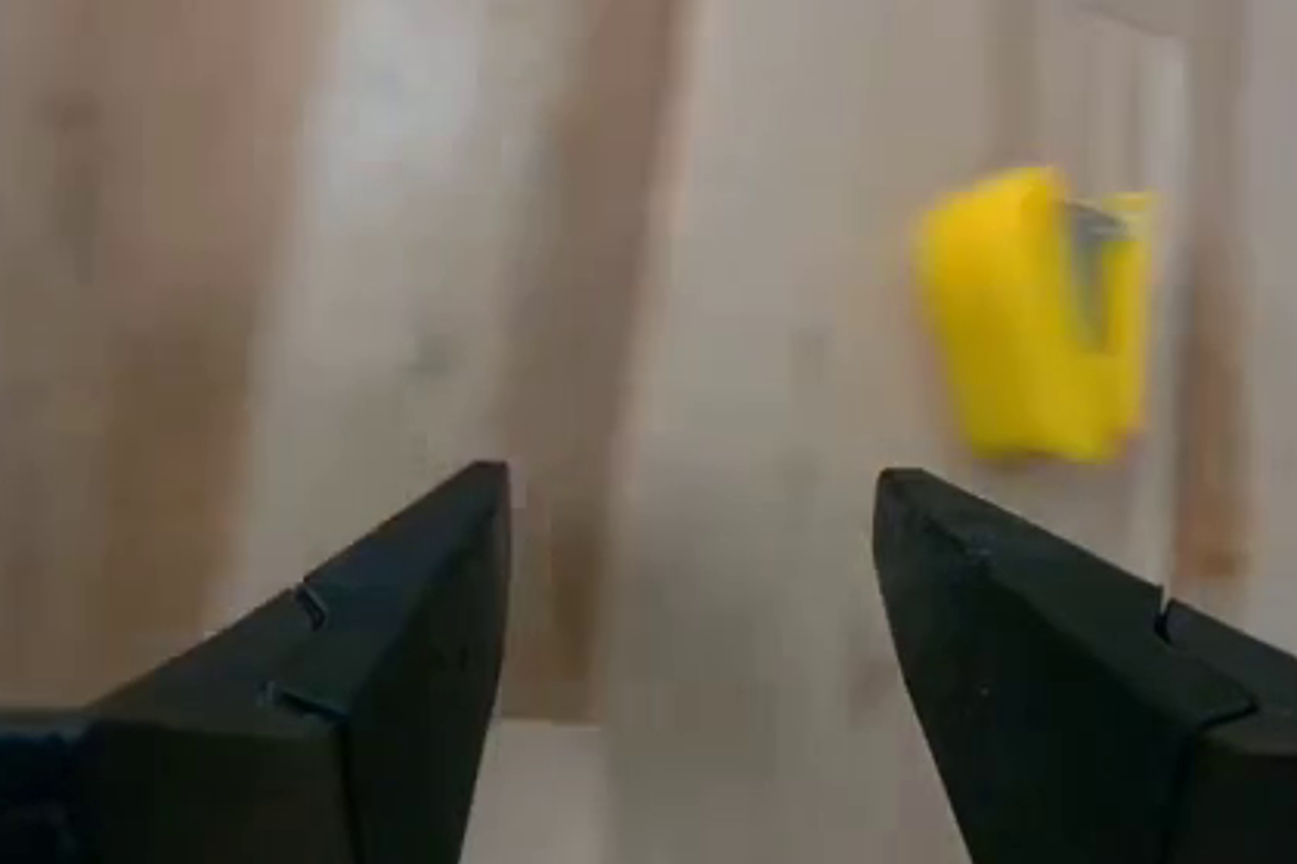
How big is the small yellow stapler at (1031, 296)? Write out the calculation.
Actual span ≈ 3.9 cm
Endpoints: (1028, 452), (1035, 167)
Apparent span = √((1035 − 1028)² + (452 − 167)²) = 285 px
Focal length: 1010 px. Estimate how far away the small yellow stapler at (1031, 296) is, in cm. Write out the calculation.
Depth = focal length × actual span ÷ apparent span = 1010 × 3.9 ÷ 285 = 13.8 cm
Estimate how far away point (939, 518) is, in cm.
9.1
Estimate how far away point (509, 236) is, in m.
0.127
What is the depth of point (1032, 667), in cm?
7.5
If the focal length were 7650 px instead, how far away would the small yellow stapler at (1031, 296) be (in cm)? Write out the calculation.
Depth = focal length × actual span ÷ apparent span = 7650 × 3.9 ÷ 285 = 104.7 cm
